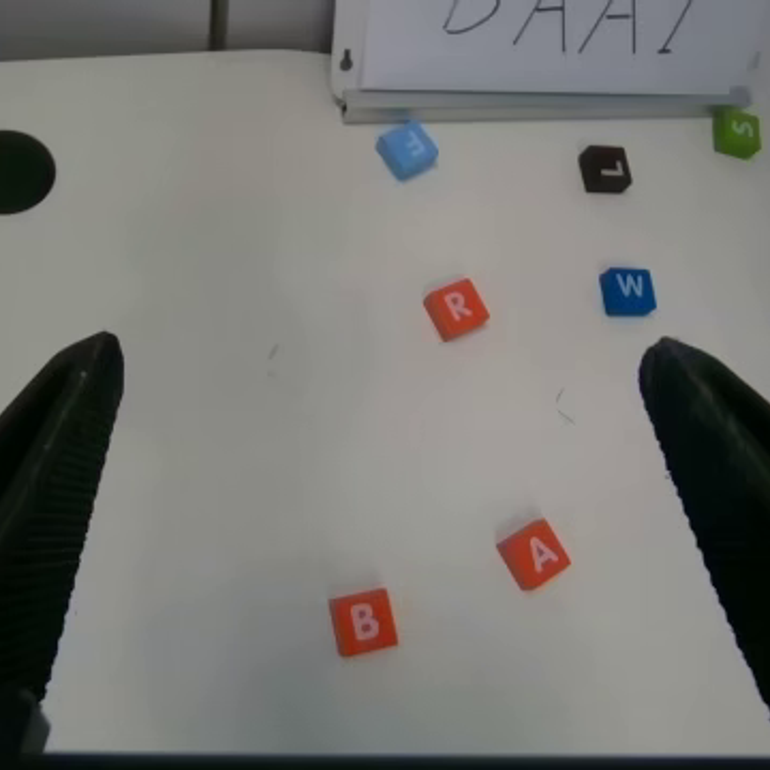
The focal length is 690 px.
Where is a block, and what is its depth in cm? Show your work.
Position in the image: (362, 610)
Edges: (333, 629), (392, 616)
Size in the image = sqrt((392 - 333)**2 + (629 - 616)**2) = 60 px
True size ~ 3.1 cm
Distance = focal length * true size / size in the image = 690 * 3.1 / 60 = 35.6 cm
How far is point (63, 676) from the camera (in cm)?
33.7
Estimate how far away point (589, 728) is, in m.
0.380
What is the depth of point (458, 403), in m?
0.424
